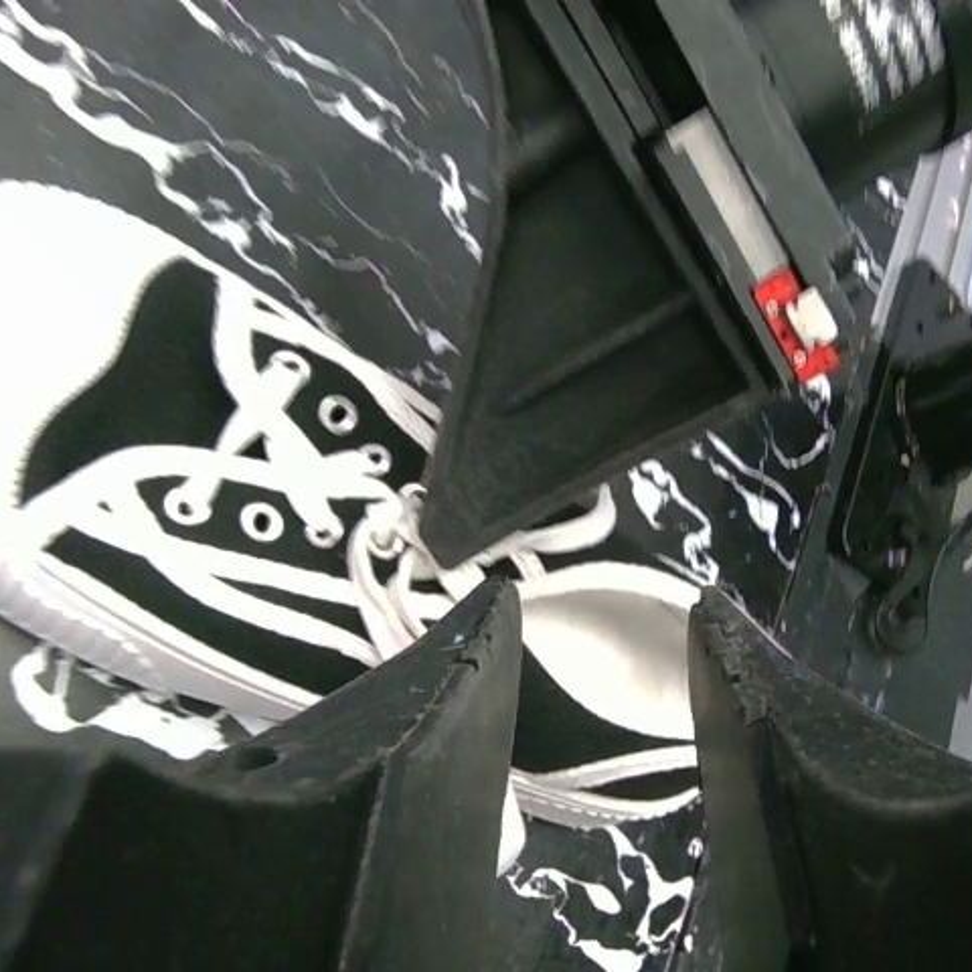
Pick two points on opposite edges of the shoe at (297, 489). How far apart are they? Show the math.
Actual span: about 9.1 cm
Edge pixels: (178, 693), (371, 363)
Apparent span = sqrt((371 - 178)^2 + (693 - 363)^2) = 382 px
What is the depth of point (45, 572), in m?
0.181
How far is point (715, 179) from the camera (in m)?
0.145
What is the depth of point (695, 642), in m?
0.132
